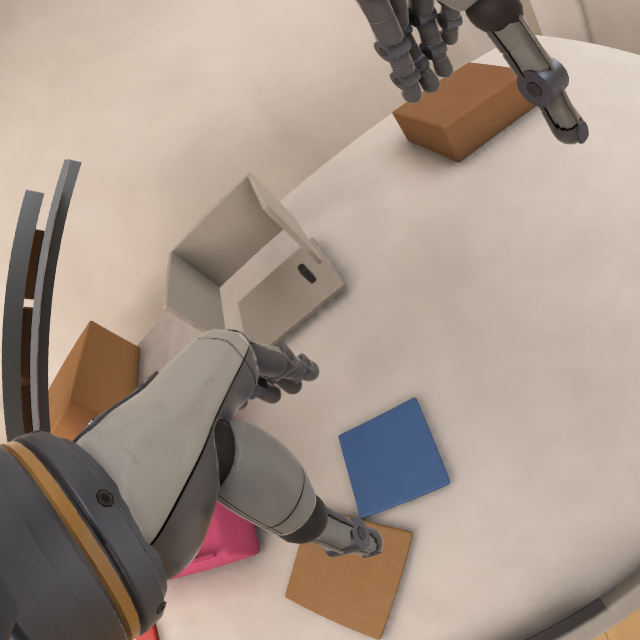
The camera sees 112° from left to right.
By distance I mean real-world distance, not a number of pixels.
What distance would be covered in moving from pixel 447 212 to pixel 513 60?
0.273 m

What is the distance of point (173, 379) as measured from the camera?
9.5 cm

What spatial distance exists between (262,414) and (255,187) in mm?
249

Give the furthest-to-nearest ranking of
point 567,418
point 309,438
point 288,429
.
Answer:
1. point 288,429
2. point 309,438
3. point 567,418

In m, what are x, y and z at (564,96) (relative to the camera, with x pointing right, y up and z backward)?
(0.093, 0.085, -0.079)

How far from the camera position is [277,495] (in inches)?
3.61

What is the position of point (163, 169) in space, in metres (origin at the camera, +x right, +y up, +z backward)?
(-0.389, 0.374, -0.689)

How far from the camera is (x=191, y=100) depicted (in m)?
0.603

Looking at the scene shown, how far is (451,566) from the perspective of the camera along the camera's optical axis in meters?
0.175

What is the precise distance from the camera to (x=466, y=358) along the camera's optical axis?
253 mm

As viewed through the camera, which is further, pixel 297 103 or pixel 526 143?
pixel 297 103

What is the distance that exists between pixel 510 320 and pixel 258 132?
0.730 meters

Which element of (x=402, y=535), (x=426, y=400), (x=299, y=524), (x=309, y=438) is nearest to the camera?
(x=299, y=524)

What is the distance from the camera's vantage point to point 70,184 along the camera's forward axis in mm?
378

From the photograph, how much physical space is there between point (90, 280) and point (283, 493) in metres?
0.982

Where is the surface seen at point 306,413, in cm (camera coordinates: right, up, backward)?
(-1.4, -9.5, -32.3)

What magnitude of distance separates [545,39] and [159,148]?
36.44 inches

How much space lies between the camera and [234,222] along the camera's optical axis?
0.392m

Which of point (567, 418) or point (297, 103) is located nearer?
point (567, 418)

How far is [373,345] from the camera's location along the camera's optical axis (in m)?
0.316

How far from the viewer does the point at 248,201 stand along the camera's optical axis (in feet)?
1.247

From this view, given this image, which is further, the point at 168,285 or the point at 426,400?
the point at 168,285

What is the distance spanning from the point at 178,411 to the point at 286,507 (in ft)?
0.155
